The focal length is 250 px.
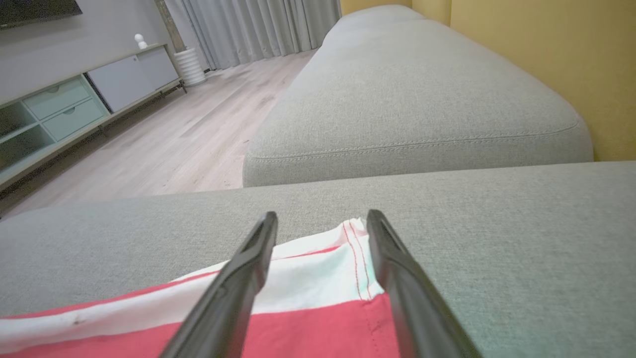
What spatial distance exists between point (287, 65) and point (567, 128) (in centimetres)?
279.1

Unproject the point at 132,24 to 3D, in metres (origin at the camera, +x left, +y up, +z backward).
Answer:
(1.881, 1.779, -2.378)

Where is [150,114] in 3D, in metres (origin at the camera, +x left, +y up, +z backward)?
(1.564, 0.791, -2.250)

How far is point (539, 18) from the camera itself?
1.488 feet

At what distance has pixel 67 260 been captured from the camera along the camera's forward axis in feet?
0.758

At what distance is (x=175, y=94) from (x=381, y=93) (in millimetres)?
3002

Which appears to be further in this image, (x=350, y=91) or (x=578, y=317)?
(x=350, y=91)

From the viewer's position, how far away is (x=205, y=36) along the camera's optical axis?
3.194m

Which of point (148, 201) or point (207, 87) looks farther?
point (207, 87)

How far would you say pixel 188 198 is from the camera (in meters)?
0.294

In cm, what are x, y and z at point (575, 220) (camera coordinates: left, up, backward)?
(-17.4, -1.4, -15.8)

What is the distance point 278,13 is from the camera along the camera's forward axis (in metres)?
2.929

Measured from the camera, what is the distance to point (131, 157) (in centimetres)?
151.6

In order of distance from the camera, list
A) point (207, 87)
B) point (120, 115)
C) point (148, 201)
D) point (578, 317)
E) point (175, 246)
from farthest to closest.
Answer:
point (207, 87), point (120, 115), point (148, 201), point (175, 246), point (578, 317)

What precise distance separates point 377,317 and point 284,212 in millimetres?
127

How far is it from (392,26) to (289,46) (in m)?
2.596

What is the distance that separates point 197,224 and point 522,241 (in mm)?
260

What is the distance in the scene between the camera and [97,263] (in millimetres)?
217

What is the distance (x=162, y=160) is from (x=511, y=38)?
1587mm

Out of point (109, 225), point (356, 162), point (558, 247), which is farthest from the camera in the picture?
point (356, 162)

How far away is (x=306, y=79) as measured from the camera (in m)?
0.638

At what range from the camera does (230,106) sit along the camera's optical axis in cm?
190.1

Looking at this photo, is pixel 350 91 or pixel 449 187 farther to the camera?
pixel 350 91
